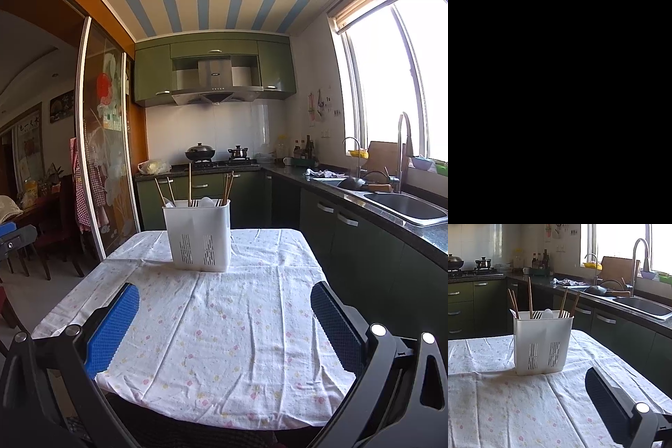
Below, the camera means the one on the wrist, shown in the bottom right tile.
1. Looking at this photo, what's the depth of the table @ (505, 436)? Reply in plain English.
Estimated at 0.29 metres.
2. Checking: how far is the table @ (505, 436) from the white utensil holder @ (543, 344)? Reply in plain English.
Around 0.23 metres, point to point.
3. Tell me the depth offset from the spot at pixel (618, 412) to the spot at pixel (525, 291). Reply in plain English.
Estimated 1.57 metres.
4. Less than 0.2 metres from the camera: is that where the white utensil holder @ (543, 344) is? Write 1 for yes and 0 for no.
0
